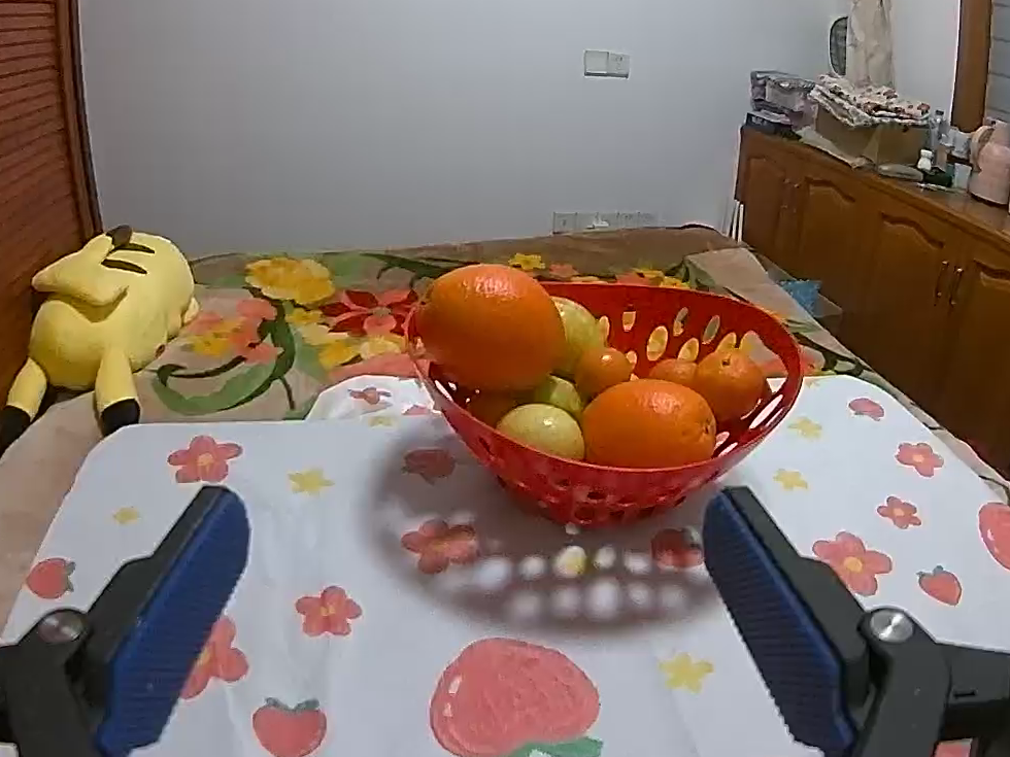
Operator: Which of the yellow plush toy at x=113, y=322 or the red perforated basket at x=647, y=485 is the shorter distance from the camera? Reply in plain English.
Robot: For the yellow plush toy at x=113, y=322 versus the red perforated basket at x=647, y=485, closer to the camera is the red perforated basket.
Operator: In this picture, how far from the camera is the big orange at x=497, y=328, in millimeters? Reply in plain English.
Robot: The estimated depth of the big orange at x=497, y=328 from the camera is 377 mm.
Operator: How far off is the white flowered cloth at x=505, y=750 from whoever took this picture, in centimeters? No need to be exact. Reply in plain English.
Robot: Seen from the camera, the white flowered cloth at x=505, y=750 lies at a depth of 24 cm.
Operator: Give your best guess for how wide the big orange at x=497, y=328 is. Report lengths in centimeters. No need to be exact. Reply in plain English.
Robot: The estimated width of the big orange at x=497, y=328 is 9 cm.
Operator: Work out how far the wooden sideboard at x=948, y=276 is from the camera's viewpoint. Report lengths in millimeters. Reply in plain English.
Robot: The distance between the lens and the wooden sideboard at x=948, y=276 is 1331 mm.
